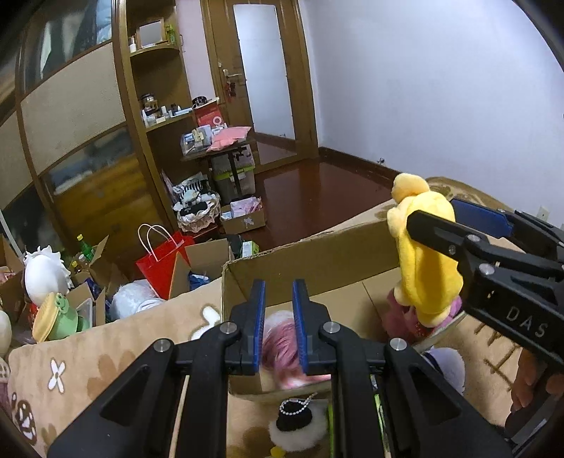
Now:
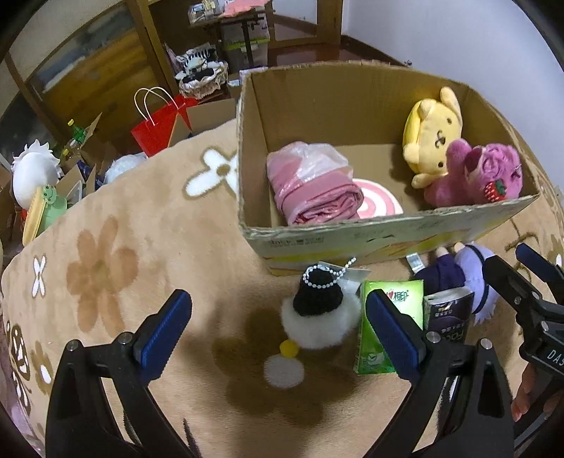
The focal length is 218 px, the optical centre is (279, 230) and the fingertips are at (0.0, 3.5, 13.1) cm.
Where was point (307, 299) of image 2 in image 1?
[285, 421]
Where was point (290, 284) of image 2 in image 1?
[273, 411]
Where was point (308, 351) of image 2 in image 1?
[290, 453]
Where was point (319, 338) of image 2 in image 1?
[296, 444]
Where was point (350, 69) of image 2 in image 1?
[304, 245]
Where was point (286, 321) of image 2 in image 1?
[272, 435]
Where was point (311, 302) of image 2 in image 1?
[288, 423]
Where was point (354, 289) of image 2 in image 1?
[320, 410]
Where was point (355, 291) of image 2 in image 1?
[322, 412]
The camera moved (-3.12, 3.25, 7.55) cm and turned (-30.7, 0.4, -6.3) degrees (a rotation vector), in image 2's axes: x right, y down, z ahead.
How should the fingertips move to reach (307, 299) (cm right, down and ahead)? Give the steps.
Match in image 1: (285, 421)
Lens distortion: too large to triangulate
Depth ≈ 14.7 cm
Right of the camera ≈ 2.0 cm
Down from the camera ≈ 4.9 cm
From the fingertips = (right, down, depth) − fingertips = (2.0, 4.9, 14.7) − (0.0, 3.5, 13.1) = (2.0, 1.4, 1.6) cm
Is that point where the fingertips would close? maybe
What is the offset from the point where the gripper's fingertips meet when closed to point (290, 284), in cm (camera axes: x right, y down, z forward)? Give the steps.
Match in image 1: (273, 411)
Lens distortion: too large to triangulate
Depth ≈ 18.4 cm
Right of the camera = (x − centre x) × depth ÷ focal length = (290 − 279) × 18.4 ÷ 218 = 0.9 cm
Down from the camera = (y − centre y) × depth ÷ focal length = (284 − 230) × 18.4 ÷ 218 = 4.6 cm
From the fingertips = (right, down, depth) − fingertips = (0.9, 4.6, 18.4) − (0.0, 3.5, 13.1) = (0.9, 1.1, 5.3) cm
Is that point where the fingertips would close? no
